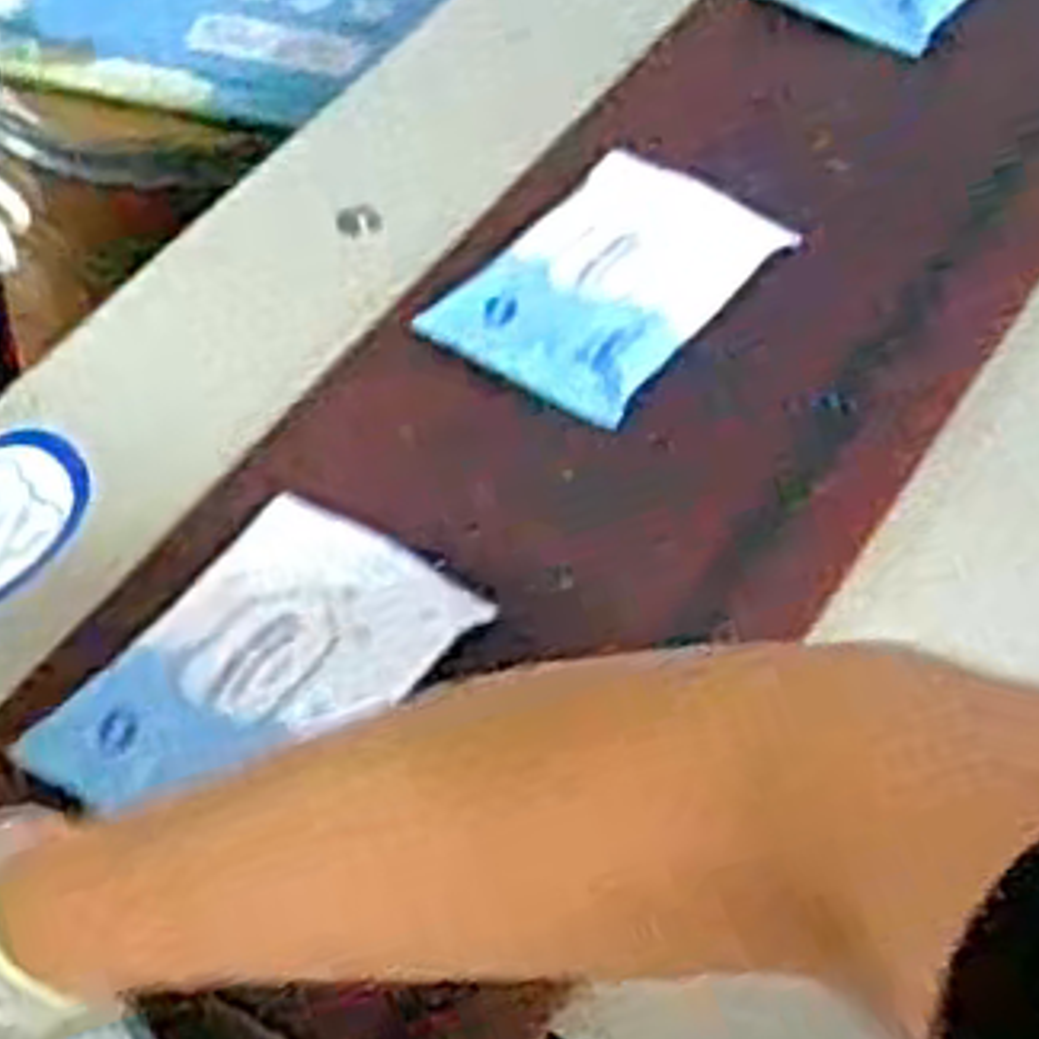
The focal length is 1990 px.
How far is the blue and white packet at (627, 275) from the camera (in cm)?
76.3
